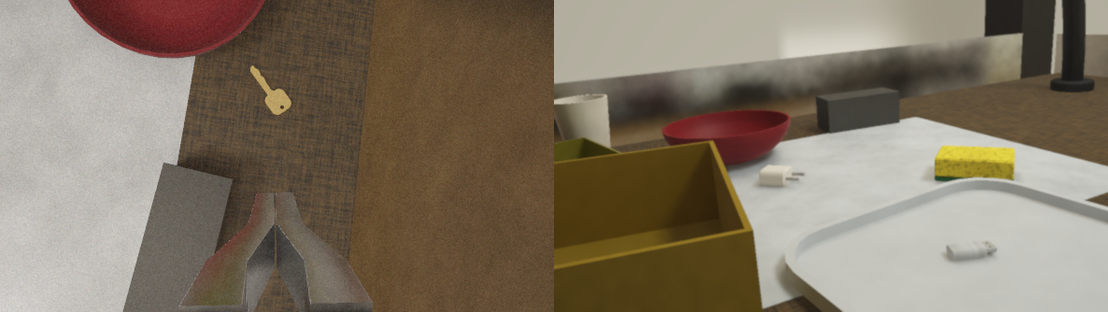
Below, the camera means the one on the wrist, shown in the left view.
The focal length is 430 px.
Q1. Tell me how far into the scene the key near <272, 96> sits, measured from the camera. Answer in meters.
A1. 0.428 m.

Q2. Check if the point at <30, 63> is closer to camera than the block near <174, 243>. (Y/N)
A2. N.

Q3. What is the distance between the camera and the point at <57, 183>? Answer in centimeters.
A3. 39.4 cm.

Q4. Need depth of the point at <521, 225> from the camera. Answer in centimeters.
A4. 39.6 cm.

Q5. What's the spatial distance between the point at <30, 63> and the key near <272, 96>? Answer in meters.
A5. 0.225 m.

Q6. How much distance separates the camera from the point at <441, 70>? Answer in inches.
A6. 23.3 in.

